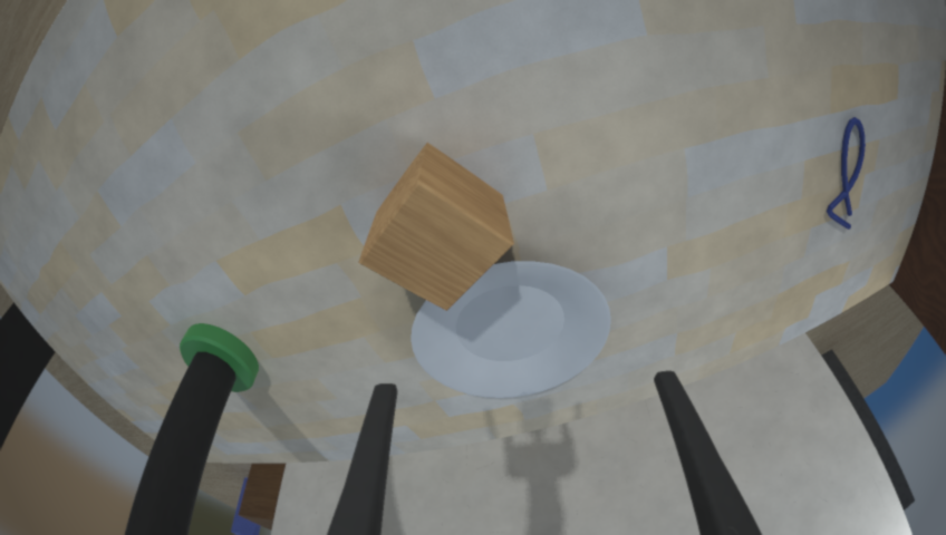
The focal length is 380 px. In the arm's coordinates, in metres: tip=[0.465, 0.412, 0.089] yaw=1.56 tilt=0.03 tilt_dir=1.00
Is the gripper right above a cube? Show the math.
Cube: pixel (437, 230)
Going straight down, the gripper lands at: (493, 180)
Gap right in the image ≈ -0.032 m
Gap up in the image ≈ 0.001 m
Image right, in the arm's axes = (cos(yaw), sin(yaw)) = (cos(1.56), sin(1.56)) = (0.011, 1.000)
Image up, in the arm's axes = (-sin(yaw), cos(yaw)) = (-1.000, 0.011)
Move = gap right * image right + gap up * image up = -0.032 * (0.011, 1.000) + 0.001 * (-1.000, 0.011) = (-0.001, -0.032) m
New position = tip + move = (0.465, 0.412) + (-0.001, -0.032) = (0.464, 0.380) m
Length of the move = sqrt((-0.001)^2 + (-0.032)^2) = 0.032 m
Lined up (within 0.02 m)? 0.032 >= 0.02, so no
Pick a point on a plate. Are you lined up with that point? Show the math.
Plate: pixel (513, 331)
Going straight down, the gripper lands at: (493, 180)
Gap right in the image ≈ 0.017 m
Gap up in the image ≈ -0.132 m
Image right, in the arm's axes = (cos(yaw), sin(yaw)) = (cos(1.56), sin(1.56)) = (0.011, 1.000)
Image up, in the arm's axes = (-sin(yaw), cos(yaw)) = (-1.000, 0.011)
Move = gap right * image right + gap up * image up = 0.017 * (0.011, 1.000) + (-0.132) * (-1.000, 0.011) = (0.132, 0.016) m
New position = tip + move = (0.465, 0.412) + (0.132, 0.016) = (0.597, 0.428) m
Length of the move = sqrt(0.132^2 + 0.016^2) = 0.133 m
Lined up (within 0.02 m)? 0.133 >= 0.02, so no
